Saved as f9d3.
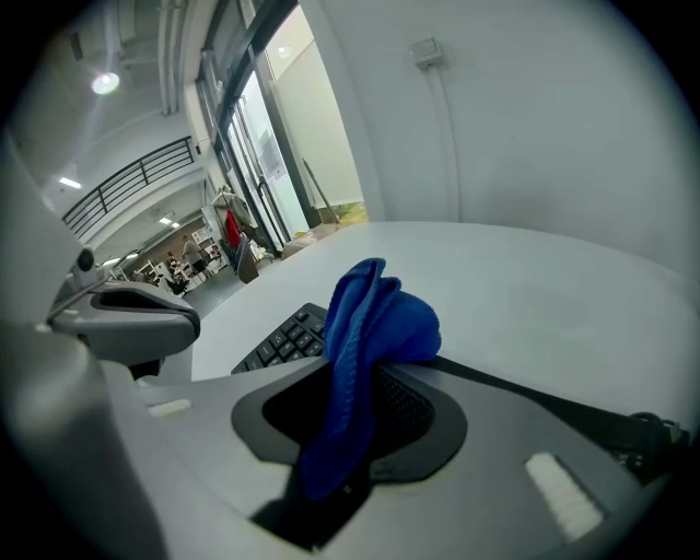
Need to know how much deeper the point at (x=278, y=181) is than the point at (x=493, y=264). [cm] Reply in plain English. With the point at (x=493, y=264) set to zero depth, the point at (x=278, y=181) sits at 134.6cm.
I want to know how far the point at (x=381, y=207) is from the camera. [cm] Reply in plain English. By my estimate, the point at (x=381, y=207) is 63.1cm from the camera.
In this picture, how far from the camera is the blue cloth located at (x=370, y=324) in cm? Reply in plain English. In this image, the depth of the blue cloth located at (x=370, y=324) is roughly 10.1cm.
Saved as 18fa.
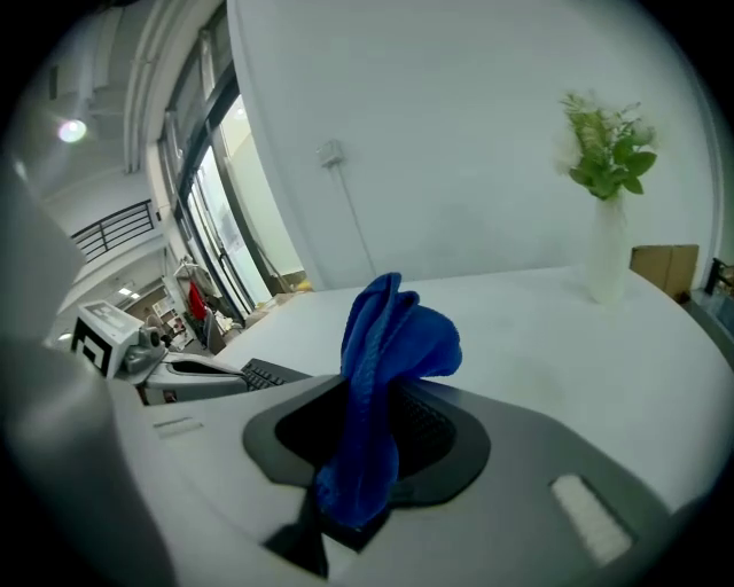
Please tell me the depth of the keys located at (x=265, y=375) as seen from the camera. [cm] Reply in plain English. The distance from the camera to the keys located at (x=265, y=375) comes out to 27.4cm.
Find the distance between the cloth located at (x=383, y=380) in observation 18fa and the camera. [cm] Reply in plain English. The z-distance from the camera to the cloth located at (x=383, y=380) in observation 18fa is 9.2cm.
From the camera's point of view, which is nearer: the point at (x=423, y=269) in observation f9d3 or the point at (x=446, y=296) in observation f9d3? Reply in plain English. Of the point at (x=423, y=269) in observation f9d3 and the point at (x=446, y=296) in observation f9d3, the lower depth value goes to the point at (x=446, y=296) in observation f9d3.
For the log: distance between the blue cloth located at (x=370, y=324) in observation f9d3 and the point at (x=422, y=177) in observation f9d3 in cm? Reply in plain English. The point at (x=422, y=177) in observation f9d3 lies at a distance from the blue cloth located at (x=370, y=324) in observation f9d3 of about 56.2cm.
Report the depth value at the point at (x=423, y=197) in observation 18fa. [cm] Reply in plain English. In camera coordinates, the point at (x=423, y=197) in observation 18fa has a depth of 49.9cm.
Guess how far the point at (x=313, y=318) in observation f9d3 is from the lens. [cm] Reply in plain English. The distance between the lens and the point at (x=313, y=318) in observation f9d3 is 18.7cm.
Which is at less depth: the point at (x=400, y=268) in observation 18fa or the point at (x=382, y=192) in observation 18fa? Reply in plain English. Of the point at (x=400, y=268) in observation 18fa and the point at (x=382, y=192) in observation 18fa, nearest the camera position is the point at (x=382, y=192) in observation 18fa.
